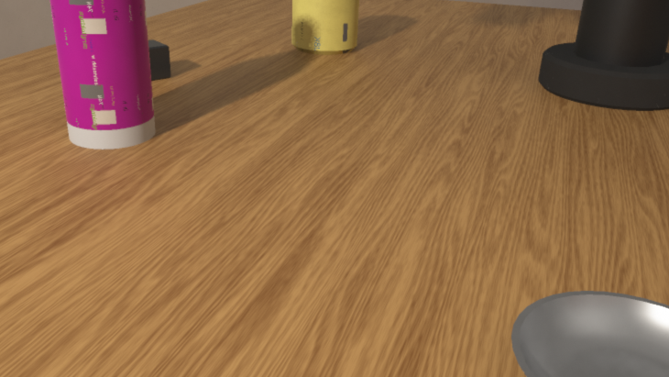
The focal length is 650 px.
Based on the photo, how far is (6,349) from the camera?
10.62 inches

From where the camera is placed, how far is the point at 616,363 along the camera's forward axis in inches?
10.83

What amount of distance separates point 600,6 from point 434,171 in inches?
11.15

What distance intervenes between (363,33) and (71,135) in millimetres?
509

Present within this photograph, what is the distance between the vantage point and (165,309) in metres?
0.301

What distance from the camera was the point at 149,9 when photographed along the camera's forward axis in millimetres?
2628

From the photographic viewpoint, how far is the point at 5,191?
1.336 ft

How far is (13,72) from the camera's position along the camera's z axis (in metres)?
0.658

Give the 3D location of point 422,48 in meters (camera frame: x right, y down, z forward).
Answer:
(0.111, -0.178, 0.824)

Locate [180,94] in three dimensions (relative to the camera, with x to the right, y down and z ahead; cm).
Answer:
(-14.7, -9.0, 61.1)

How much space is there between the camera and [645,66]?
0.622 meters

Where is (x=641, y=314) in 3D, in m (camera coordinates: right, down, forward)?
(0.134, 0.055, 0.289)

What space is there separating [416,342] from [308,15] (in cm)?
54.3

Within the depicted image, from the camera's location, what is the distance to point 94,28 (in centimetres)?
44.1

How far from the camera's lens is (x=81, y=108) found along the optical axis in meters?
0.466
